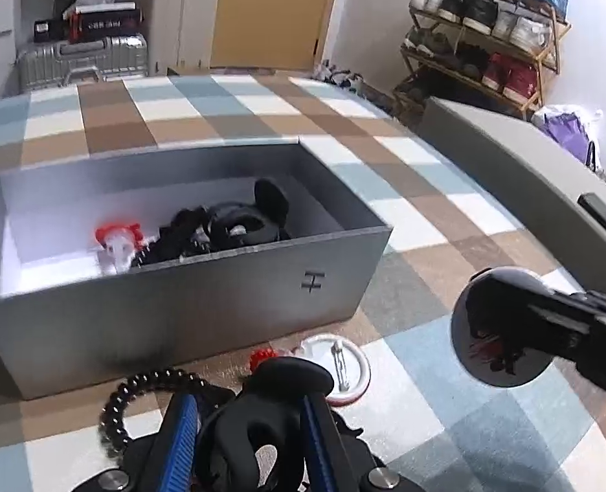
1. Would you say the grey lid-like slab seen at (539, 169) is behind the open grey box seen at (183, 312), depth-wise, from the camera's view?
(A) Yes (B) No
A
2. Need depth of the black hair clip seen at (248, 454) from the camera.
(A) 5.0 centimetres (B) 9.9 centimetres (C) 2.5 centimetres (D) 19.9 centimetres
B
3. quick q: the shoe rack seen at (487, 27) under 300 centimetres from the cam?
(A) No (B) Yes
B
